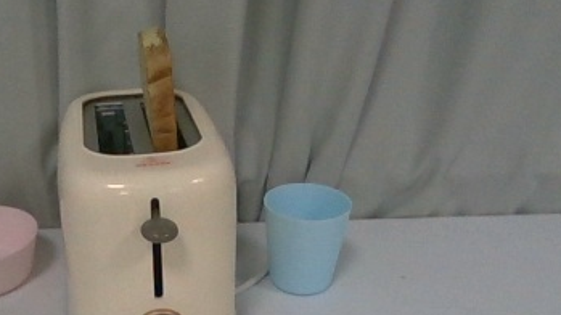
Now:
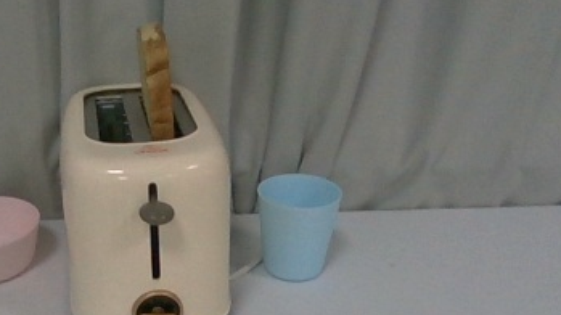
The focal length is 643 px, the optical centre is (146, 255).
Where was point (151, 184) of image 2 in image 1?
[154, 199]
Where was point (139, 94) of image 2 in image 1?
[140, 100]
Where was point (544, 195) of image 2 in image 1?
[559, 202]
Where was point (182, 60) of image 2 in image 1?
[185, 64]
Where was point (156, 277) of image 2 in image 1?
[159, 295]
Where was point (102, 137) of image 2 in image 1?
[101, 147]
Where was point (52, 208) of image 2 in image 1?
[50, 216]
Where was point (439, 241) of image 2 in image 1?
[452, 252]
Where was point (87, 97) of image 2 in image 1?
[86, 104]
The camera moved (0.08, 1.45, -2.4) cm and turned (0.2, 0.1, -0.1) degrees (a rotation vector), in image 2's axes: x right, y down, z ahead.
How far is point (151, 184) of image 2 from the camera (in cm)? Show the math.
Match in image 1: (154, 199)
Lens distortion: small
Corrected for the turn = (154, 199) rotated by (-0.2, -0.1, 0.1) degrees = (153, 201)
Shift in y = 201 - 184 = 17 px
Pixels from centre = 201 - 255 = -54 px
Depth = (focal length × move down - pixels from centre × move ahead) / shift = (643 × 1.45 - (-54) × (-2.4)) / 17 = (932.35 - 129.6) / 17 = 802.75 / 17 = 47.2 cm
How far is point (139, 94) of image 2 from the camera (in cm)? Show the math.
Match in image 1: (140, 100)
Lens distortion: small
Corrected for the turn = (140, 100) rotated by (-0.2, -0.1, 0.1) degrees = (139, 102)
Shift in y = 102 - 94 = 8 px, too small to triangulate
Depth by eye ≈ 61.4 cm
